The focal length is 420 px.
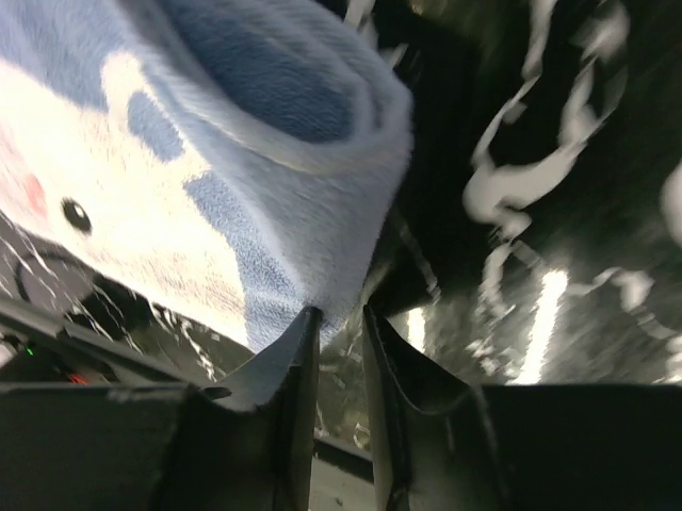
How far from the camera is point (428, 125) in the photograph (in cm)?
9.5

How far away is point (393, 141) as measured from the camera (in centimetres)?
8.9

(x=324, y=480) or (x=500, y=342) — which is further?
(x=324, y=480)

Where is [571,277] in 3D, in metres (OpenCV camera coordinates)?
(0.057, 0.004, 0.103)

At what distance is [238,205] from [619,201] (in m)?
0.089

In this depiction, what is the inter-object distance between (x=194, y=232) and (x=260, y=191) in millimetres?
38

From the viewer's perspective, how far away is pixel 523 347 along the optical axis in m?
0.127

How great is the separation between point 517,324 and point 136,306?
8.66 inches

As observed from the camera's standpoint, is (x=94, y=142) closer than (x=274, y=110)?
No

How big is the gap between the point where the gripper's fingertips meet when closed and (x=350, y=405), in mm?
77

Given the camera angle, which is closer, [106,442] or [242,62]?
[106,442]

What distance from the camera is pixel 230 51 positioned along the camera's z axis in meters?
0.088

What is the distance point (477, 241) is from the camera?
109 millimetres

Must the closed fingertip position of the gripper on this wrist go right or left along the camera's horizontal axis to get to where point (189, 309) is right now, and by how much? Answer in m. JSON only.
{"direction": "left", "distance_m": 0.060}

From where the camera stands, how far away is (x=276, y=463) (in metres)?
0.077

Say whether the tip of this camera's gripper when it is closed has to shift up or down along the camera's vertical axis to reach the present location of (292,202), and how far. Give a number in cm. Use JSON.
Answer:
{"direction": "up", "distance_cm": 3.3}

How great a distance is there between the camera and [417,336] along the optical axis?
0.147 metres

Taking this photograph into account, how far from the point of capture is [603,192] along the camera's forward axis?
0.285 feet

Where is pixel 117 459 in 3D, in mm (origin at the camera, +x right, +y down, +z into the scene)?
(-17, 15, 31)

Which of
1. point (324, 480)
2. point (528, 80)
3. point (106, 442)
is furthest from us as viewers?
point (324, 480)

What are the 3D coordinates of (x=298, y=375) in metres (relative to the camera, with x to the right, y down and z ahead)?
(-0.011, 0.027, 0.098)

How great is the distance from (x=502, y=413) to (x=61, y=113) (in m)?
0.139

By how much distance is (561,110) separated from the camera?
81mm

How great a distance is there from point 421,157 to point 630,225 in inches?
1.88

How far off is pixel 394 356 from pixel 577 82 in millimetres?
67

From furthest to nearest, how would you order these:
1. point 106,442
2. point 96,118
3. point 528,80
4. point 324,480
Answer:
1. point 324,480
2. point 96,118
3. point 528,80
4. point 106,442

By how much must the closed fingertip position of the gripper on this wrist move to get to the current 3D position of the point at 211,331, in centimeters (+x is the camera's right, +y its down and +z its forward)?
(-7.0, 1.9, 7.5)
